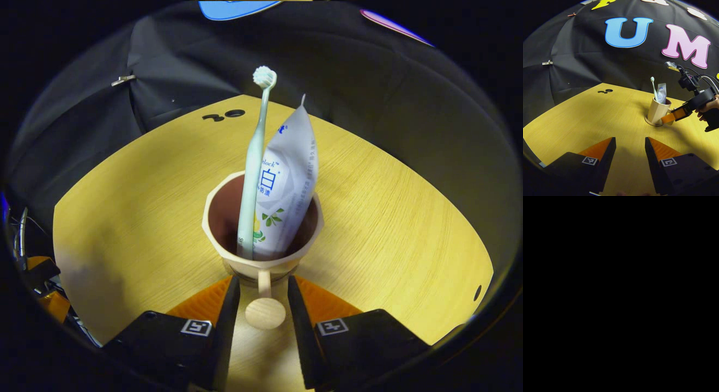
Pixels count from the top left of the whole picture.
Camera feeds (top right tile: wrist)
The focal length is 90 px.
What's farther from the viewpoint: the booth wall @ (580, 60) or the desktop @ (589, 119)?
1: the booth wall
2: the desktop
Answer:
1
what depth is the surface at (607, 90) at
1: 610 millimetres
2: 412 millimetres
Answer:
1
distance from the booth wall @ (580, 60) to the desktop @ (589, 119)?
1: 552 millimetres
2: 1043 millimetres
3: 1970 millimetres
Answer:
1
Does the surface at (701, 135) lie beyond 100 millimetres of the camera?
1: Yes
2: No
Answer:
1
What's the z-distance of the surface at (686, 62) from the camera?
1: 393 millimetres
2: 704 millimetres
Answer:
1
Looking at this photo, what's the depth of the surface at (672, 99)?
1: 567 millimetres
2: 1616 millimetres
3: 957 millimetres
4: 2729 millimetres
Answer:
1
